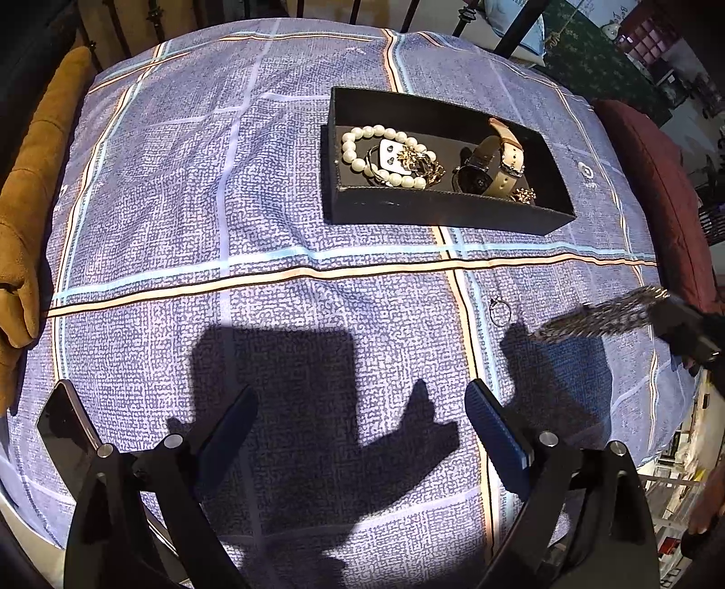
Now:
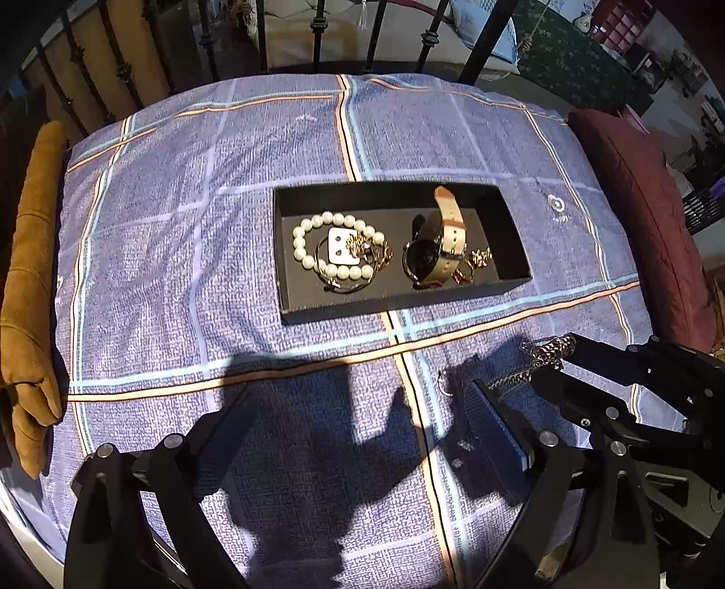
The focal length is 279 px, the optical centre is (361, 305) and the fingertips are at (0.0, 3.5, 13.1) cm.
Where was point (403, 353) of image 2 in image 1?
[455, 269]
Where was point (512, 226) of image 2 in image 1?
[556, 170]
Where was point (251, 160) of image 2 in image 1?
[299, 74]
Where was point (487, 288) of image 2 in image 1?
[539, 216]
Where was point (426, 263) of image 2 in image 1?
[477, 186]
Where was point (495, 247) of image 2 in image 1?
[537, 190]
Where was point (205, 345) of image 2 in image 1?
[229, 238]
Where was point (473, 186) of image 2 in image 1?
[520, 128]
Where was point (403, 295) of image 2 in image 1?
[465, 199]
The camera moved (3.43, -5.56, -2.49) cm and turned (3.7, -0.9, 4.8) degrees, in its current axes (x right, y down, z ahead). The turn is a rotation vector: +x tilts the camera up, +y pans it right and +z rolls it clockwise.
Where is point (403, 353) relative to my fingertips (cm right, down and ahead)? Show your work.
Match in image 1: (455, 269)
Lens distortion: small
Without the rotation = (455, 269) rotated by (-3.7, 0.9, -4.8) degrees = (457, 279)
Disparity in y = 279 - 353 = -74 px
Pixels from centre = 279 - 305 = -26 px
Depth = (focal length · move down - pixels from centre · move ahead) / disparity = (279 · (-5.56) - (-26) · (-2.49)) / (-74) = (-1551.24 - 64.74) / (-74) = -1615.98 / (-74) = 21.8 cm
Right of the camera = (x - centre x) · depth / focal length = (403 - 361) · 21.8 / 279 = 3.3 cm
Down from the camera = (y - centre y) · depth / focal length = (353 - 305) · 21.8 / 279 = 3.8 cm
From the fingertips = (right, down, depth) - fingertips = (3.3, 3.8, 21.8) - (0.0, 3.5, 13.1) = (3.3, 0.3, 8.7) cm
Between the fingers? no
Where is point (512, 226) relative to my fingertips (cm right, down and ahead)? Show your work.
Match in image 1: (556, 170)
Lens distortion: too large to triangulate
Depth ≈ 21.6 cm
Right of the camera ≈ 13.5 cm
Down from the camera ≈ -7.0 cm
From the fingertips = (right, down, depth) - fingertips = (13.5, -7.0, 21.6) - (0.0, 3.5, 13.1) = (13.5, -10.5, 8.5) cm
Between the fingers? no
